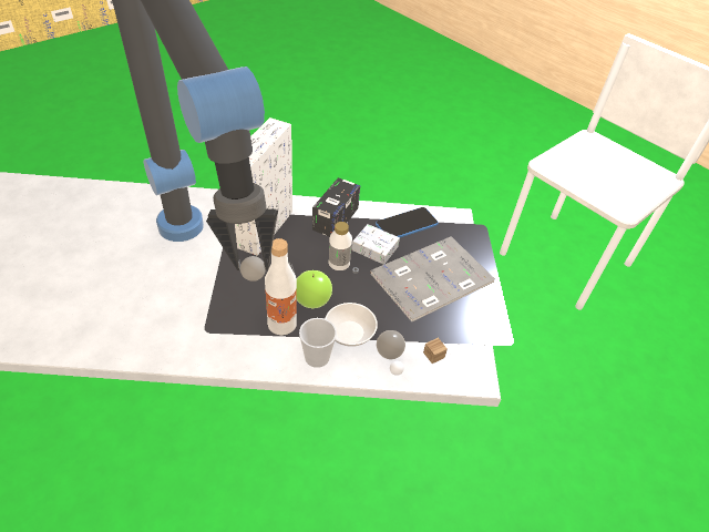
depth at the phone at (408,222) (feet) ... 4.7
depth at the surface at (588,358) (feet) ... 6.8
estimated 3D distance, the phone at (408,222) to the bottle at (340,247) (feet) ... 0.8
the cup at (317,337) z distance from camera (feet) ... 3.7
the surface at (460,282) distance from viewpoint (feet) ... 4.3
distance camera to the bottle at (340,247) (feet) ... 4.1
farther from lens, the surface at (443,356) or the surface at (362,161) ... surface at (362,161)
